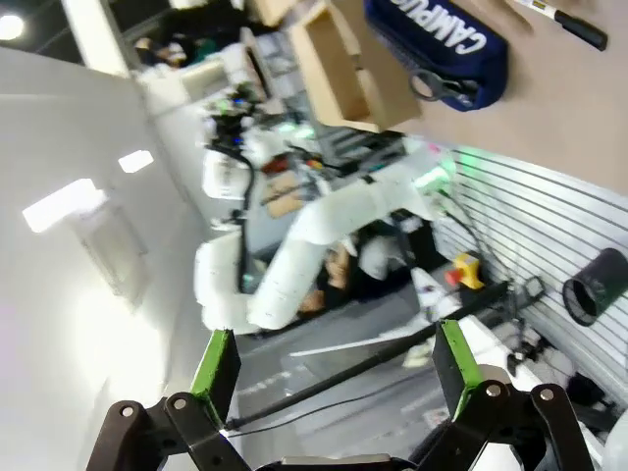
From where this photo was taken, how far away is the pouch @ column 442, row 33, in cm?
33.3 centimetres

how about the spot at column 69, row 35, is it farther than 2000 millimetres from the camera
yes

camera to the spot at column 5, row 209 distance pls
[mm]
1552 millimetres

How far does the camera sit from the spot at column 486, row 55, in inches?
11.6 inches

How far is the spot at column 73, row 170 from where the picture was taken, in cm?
242.9 centimetres

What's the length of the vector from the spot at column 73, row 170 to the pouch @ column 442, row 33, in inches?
117.7 inches

